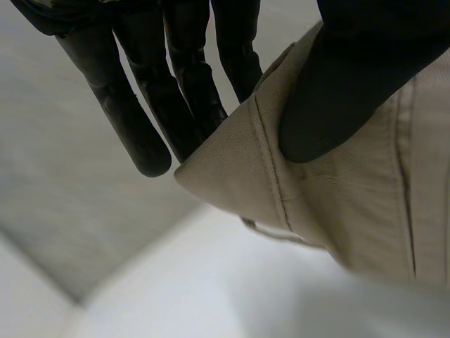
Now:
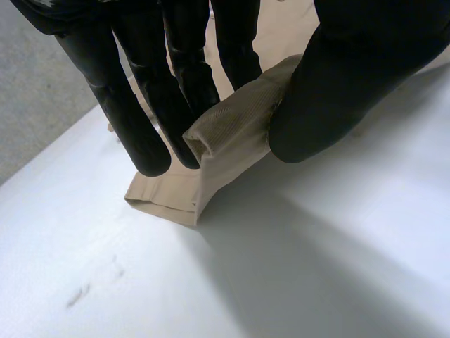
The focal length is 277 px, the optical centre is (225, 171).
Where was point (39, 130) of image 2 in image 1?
[163, 223]
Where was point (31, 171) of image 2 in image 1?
[149, 272]
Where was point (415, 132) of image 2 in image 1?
out of view
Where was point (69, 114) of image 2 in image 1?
[194, 207]
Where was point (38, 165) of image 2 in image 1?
[157, 266]
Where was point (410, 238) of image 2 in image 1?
out of view
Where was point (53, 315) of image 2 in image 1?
out of view
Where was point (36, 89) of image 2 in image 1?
[168, 182]
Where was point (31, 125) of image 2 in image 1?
[157, 218]
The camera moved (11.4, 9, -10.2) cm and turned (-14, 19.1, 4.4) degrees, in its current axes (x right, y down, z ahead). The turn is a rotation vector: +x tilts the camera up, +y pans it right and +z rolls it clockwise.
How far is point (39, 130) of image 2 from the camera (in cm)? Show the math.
Same point in image 1: (163, 223)
Lens distortion: small
With the camera's turn undone = (163, 223) rotated by (14, -19.1, -4.4) degrees = (58, 166)
Parallax in y = 166 - 130 = 36 px
Pixels from centre = 166 - 171 = -5 px
Depth = (focal length * move down - pixels from centre * move ahead) / parallax = (277 * 9 - (-5) * (-10.2)) / 36 = (2493 - 51) / 36 = 2442 / 36 = 67.8 cm
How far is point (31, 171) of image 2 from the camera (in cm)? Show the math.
Same point in image 1: (149, 272)
Lens distortion: small
With the camera's turn undone = (149, 272) rotated by (14, -19.1, -4.4) degrees = (51, 219)
Parallax in y = 219 - 171 = 48 px
Pixels from centre = 219 - 171 = 48 px
Depth = (focal length * move down - pixels from centre * move ahead) / parallax = (277 * 9 - 48 * (-10.2)) / 48 = (2493 - (-489.6)) / 48 = 2982.6 / 48 = 62.1 cm
